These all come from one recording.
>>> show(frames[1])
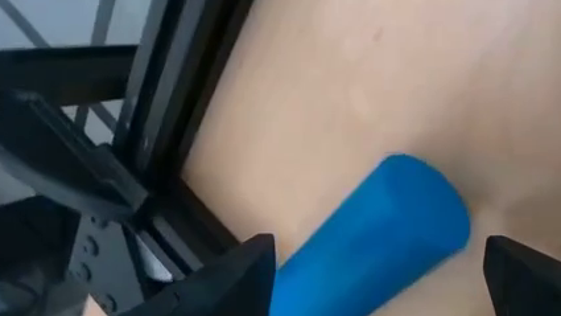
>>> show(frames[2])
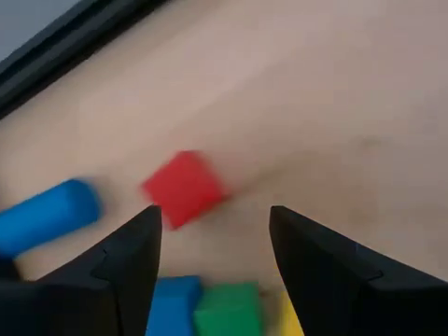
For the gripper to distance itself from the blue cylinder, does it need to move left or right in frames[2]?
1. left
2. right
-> 2
